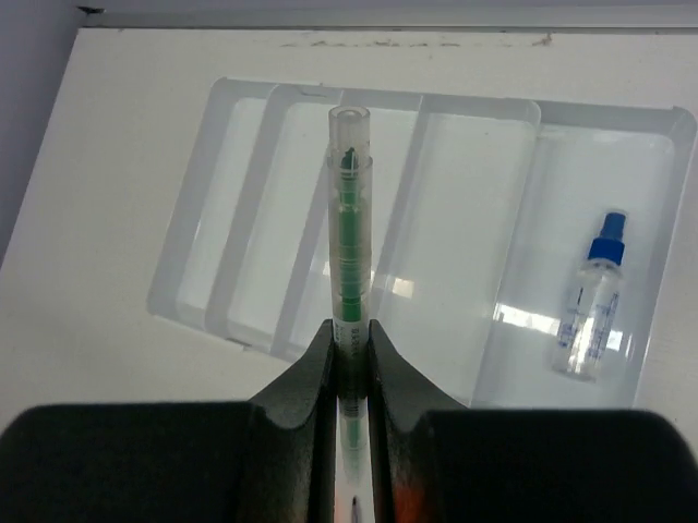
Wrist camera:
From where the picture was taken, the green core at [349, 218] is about 9.3 cm away.
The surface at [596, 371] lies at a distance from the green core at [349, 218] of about 28.9 cm.
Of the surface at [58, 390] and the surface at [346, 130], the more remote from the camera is the surface at [58, 390].
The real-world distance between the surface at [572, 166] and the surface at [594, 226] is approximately 5.4 cm.
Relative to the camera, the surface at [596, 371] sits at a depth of 30.7 cm.
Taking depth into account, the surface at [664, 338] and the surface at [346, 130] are 33.8 cm apart.
